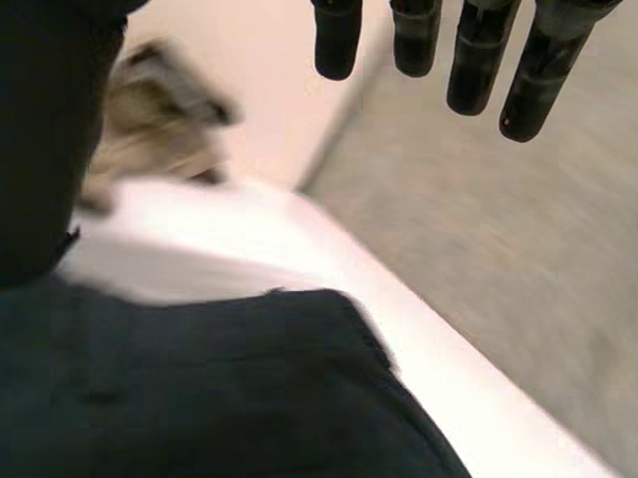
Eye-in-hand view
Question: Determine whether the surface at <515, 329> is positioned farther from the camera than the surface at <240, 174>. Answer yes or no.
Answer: No

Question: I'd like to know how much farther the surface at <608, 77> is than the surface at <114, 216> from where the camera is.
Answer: Approximately 17.5 cm

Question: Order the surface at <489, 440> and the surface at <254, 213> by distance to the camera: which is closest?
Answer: The surface at <489, 440>

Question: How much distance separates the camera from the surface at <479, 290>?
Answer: Approximately 68.9 cm

